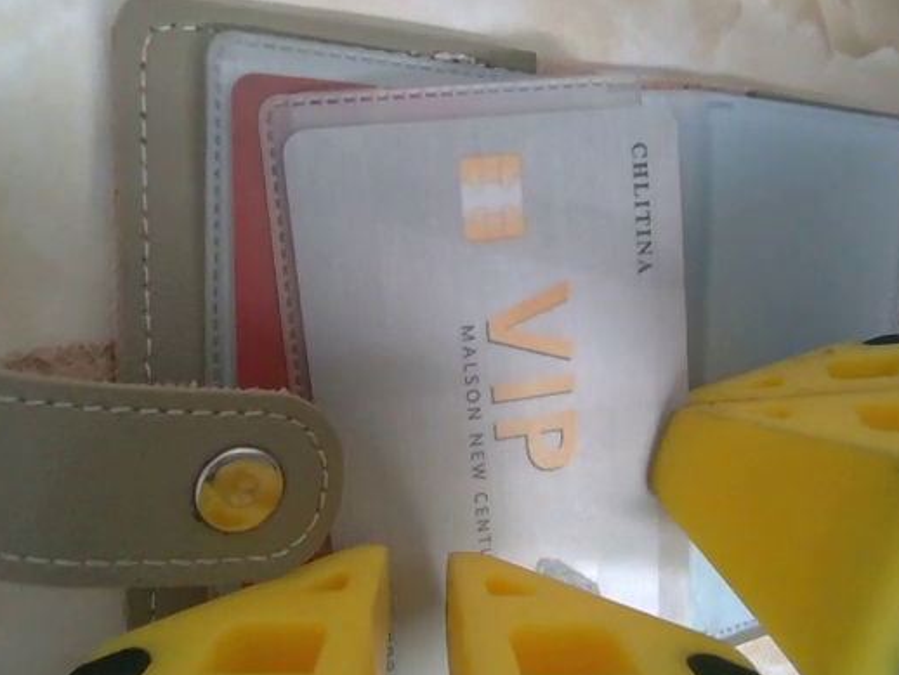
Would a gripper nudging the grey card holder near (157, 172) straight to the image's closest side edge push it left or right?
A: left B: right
A
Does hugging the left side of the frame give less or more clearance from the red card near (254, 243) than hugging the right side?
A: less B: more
A
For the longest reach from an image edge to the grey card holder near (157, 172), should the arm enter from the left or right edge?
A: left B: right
B
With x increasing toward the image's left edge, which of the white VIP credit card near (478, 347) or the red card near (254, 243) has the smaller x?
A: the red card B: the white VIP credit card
B
